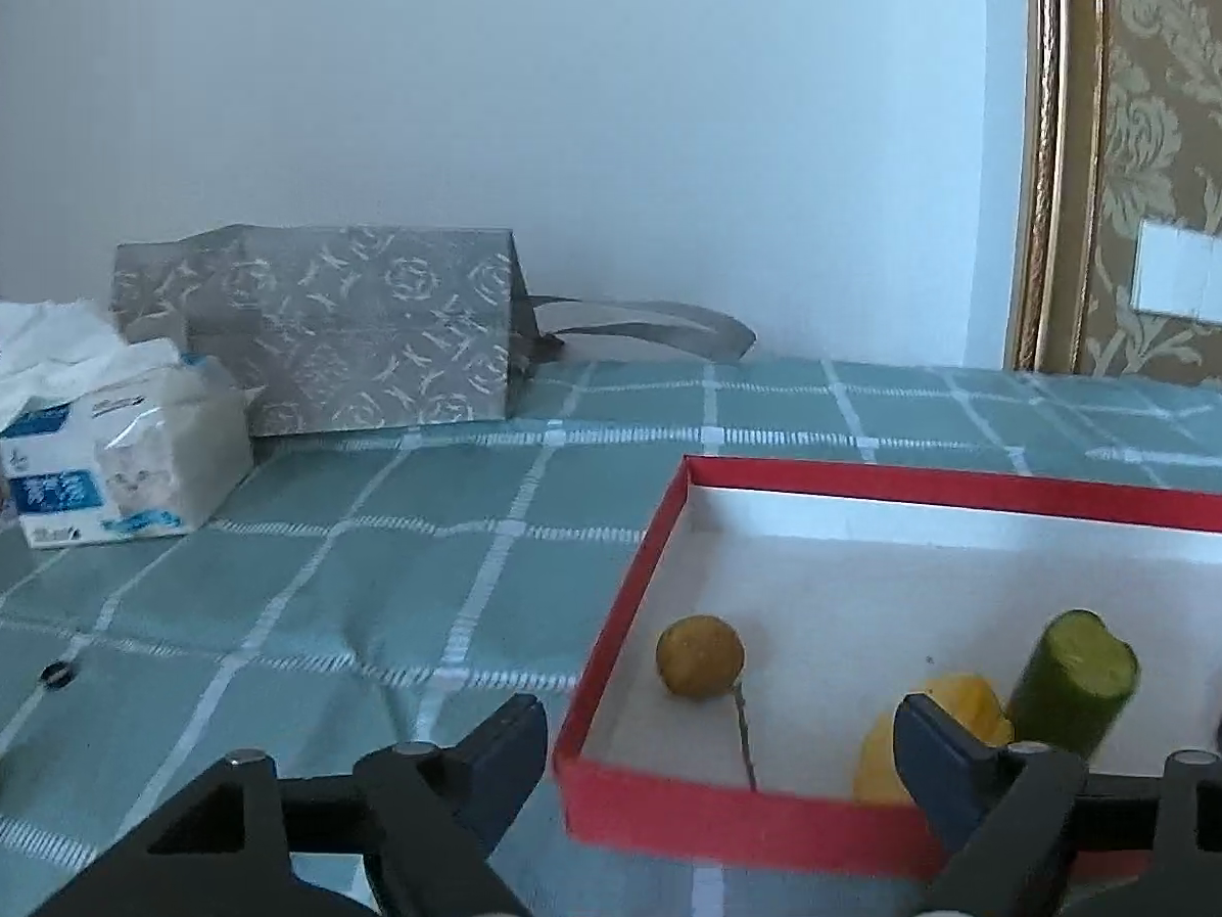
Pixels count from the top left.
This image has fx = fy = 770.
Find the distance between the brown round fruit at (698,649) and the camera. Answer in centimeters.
23.4
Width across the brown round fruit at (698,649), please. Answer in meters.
0.027
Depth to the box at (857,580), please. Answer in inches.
12.1
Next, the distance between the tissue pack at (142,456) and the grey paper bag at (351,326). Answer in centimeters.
15.9
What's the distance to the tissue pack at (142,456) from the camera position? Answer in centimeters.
29.6
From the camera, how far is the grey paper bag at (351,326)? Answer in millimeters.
415
